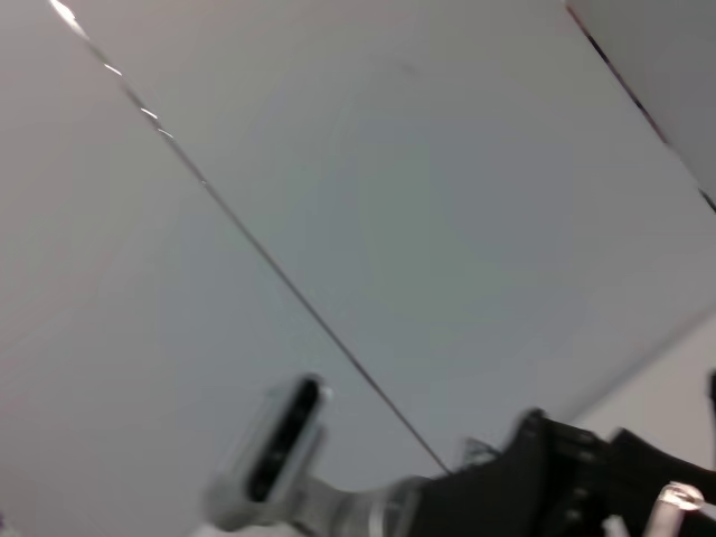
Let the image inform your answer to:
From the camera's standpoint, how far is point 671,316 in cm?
75.3

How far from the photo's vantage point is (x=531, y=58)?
699 mm

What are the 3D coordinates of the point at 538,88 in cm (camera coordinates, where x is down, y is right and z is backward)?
(-18.7, 17.9, -70.4)

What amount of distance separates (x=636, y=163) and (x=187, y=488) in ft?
1.933

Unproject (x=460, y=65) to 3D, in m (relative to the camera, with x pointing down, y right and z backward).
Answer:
(-0.208, 0.096, -0.692)

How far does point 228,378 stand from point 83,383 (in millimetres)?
146

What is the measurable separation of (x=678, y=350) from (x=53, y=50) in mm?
689

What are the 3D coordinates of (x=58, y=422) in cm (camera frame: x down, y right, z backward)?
(15.7, -31.6, -70.4)

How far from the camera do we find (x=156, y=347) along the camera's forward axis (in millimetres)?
705

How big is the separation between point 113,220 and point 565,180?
1.536 ft

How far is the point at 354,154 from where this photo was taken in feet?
2.283

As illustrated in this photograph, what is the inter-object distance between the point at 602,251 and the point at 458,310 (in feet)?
0.554

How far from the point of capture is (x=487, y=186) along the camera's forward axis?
2.343 feet

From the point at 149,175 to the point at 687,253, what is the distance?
576mm

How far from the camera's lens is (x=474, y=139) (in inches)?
27.77

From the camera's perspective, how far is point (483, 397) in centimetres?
74.6

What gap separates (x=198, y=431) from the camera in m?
0.720

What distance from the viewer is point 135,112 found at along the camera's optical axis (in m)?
0.673
